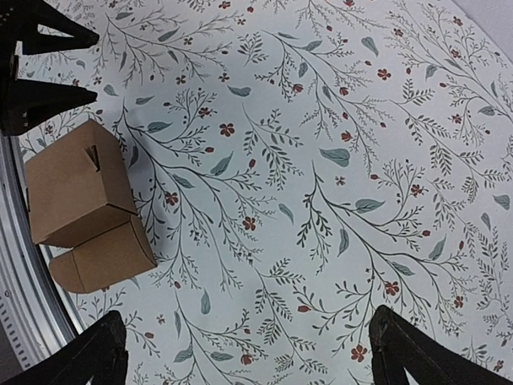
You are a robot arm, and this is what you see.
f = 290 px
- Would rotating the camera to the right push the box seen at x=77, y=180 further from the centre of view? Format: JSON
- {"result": "yes"}
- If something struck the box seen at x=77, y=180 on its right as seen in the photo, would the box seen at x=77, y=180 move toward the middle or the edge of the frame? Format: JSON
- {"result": "the edge"}
